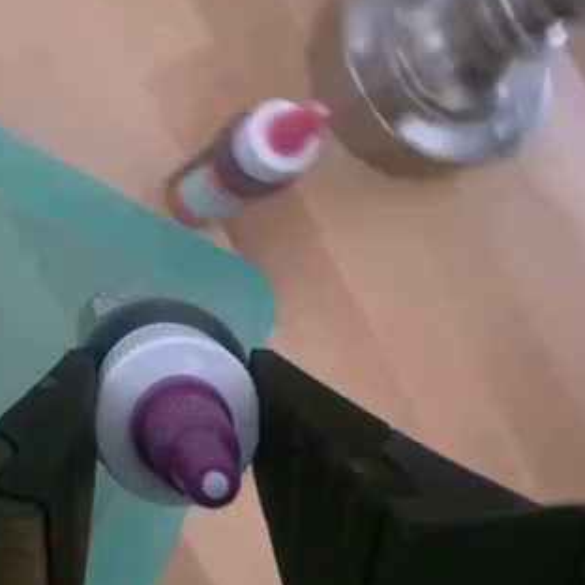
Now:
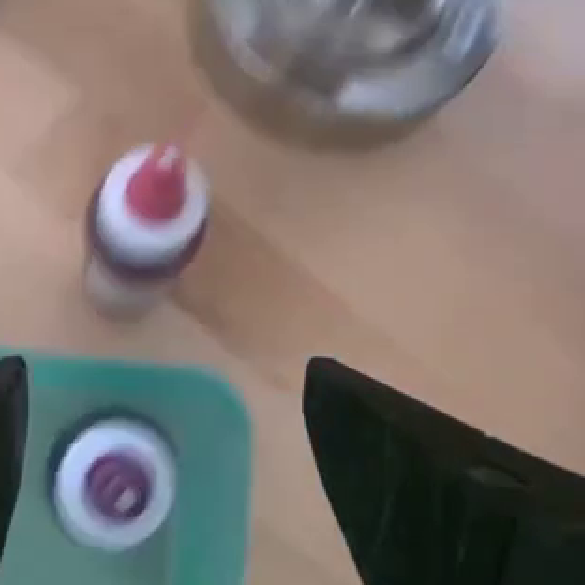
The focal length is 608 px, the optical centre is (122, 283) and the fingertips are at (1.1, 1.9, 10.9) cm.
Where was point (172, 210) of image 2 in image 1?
[295, 149]
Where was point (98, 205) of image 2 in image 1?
[239, 127]
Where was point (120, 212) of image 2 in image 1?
[259, 136]
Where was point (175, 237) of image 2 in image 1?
[287, 168]
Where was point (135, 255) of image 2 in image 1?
[255, 169]
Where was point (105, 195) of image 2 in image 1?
[252, 122]
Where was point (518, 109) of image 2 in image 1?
[518, 196]
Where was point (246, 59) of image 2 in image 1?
[350, 68]
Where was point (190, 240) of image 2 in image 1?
[293, 176]
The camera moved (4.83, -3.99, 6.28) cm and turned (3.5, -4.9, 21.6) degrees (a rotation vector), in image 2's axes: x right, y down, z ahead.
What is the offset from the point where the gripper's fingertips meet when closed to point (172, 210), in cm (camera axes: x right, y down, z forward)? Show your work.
Match in image 1: (295, 149)
Lens distortion: small
With the camera's turn undone = (295, 149) rotated by (-3.5, 4.9, -21.6) degrees = (293, 120)
Disparity in x = 293 - 172 = 121 px
Pixels from centre = 293 - 122 = 171 px
Depth = (focal length * move right - pixels from centre * move ahead) / disparity = (608 * 4.83 - 171 * 6.28) / 121 = (2936.64 - 1073.88) / 121 = 1862.76 / 121 = 15.4 cm
Right of the camera = (x - centre x) * depth / focal length = (172 - 122) * 15.4 / 608 = 1.3 cm
Down from the camera = (y - centre y) * depth / focal length = (210 - 283) * 15.4 / 608 = -1.8 cm
Offset = (right, down, depth) - fingertips = (1.3, -1.8, 15.4) - (1.1, 1.9, 10.9) = (0.2, -3.7, 4.5) cm
Between the fingers? no
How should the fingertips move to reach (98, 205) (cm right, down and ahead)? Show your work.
Match in image 1: (239, 127)
Lens distortion: small
With the camera's turn undone = (239, 127) rotated by (-3.5, 4.9, -21.6) degrees = (231, 121)
Disparity in x = 231 - 98 = 133 px
Pixels from centre = 231 - 122 = 109 px
Depth = (focal length * move right - pixels from centre * move ahead) / disparity = (608 * 4.83 - 109 * 6.28) / 133 = (2936.64 - 684.52) / 133 = 2252.12 / 133 = 16.9 cm
Right of the camera = (x - centre x) * depth / focal length = (98 - 122) * 16.9 / 608 = -0.7 cm
Down from the camera = (y - centre y) * depth / focal length = (205 - 283) * 16.9 / 608 = -2.2 cm
Offset = (right, down, depth) - fingertips = (-0.7, -2.2, 16.9) - (1.1, 1.9, 10.9) = (-1.8, -4.1, 6.0) cm
Between the fingers? no
